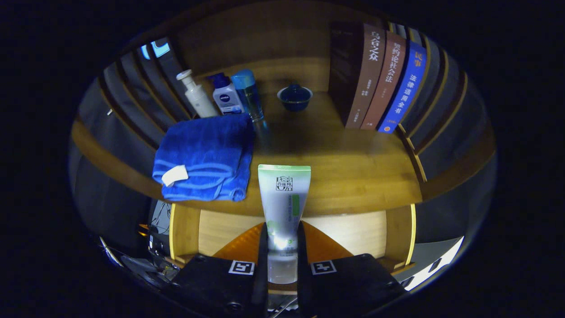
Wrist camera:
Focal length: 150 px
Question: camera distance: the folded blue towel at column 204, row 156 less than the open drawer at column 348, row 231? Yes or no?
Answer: yes

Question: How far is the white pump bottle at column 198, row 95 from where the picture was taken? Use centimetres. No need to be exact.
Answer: 24 cm

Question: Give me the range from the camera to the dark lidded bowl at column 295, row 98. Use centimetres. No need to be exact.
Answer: 29 cm

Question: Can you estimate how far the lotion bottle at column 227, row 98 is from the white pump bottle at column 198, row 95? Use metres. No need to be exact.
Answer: 0.07 m

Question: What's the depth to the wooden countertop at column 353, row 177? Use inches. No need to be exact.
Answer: 9 in

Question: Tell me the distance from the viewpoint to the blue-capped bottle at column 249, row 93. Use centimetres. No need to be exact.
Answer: 25 cm

